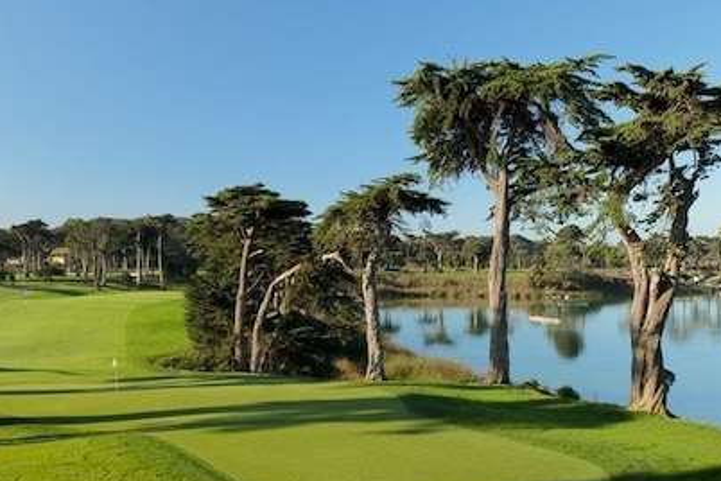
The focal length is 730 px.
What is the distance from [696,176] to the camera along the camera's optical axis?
20383mm

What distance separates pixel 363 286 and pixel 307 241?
6.71m

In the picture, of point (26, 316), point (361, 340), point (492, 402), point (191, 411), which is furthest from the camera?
point (26, 316)

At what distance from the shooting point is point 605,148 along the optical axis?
67.6 ft

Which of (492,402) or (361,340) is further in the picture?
(361,340)

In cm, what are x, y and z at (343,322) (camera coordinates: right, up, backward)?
(-101, -469, -4168)

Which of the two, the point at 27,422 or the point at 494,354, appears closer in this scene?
the point at 27,422

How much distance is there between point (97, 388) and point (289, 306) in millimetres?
17538

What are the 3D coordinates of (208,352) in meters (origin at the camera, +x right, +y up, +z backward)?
(-7.77, -5.75, -36.65)

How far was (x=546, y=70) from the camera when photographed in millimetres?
22053

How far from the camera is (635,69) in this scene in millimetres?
19963

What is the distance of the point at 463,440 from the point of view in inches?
530

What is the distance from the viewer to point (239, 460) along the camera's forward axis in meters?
11.3

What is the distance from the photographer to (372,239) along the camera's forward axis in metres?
27.6

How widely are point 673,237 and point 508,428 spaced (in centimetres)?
820

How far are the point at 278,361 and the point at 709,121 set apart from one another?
2418 cm

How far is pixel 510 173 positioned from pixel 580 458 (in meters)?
13.4

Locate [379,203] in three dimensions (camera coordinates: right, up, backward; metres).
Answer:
(0.65, 1.32, -26.95)

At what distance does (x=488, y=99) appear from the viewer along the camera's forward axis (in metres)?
23.6

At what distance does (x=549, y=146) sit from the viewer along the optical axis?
24.3 m

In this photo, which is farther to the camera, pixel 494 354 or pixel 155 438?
pixel 494 354

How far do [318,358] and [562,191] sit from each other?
799 inches

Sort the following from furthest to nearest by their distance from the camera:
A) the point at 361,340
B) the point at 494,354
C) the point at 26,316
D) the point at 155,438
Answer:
the point at 26,316 > the point at 361,340 > the point at 494,354 > the point at 155,438
